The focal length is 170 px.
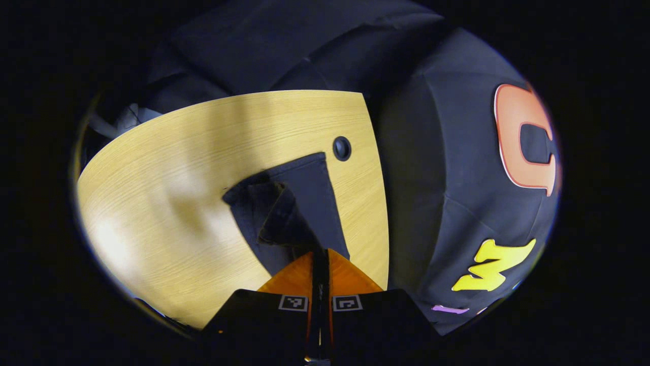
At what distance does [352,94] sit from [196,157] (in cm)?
37.0

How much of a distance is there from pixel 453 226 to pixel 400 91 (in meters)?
0.458

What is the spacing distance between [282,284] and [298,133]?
0.246 meters

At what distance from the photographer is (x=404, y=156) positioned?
39.8cm

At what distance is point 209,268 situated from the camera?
0.530ft

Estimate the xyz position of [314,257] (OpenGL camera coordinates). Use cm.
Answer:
(-0.9, -6.9, -12.5)

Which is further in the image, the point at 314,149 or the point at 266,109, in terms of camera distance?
the point at 314,149

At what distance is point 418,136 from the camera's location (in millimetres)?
346

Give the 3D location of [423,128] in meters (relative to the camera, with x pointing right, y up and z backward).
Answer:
(0.243, 0.160, -0.327)

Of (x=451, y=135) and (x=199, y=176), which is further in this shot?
(x=451, y=135)

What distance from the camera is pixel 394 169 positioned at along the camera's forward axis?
43.7cm

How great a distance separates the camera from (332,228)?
31.8cm

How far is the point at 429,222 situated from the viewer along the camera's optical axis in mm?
416

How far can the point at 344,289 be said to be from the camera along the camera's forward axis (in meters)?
0.077

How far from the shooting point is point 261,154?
0.219m

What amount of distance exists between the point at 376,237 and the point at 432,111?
428mm

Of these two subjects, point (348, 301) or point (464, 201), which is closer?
point (348, 301)
